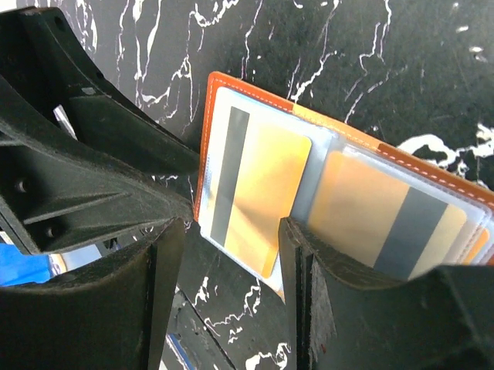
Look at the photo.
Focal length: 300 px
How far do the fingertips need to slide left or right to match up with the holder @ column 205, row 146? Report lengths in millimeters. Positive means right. -16
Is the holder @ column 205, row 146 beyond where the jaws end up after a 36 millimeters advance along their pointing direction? yes
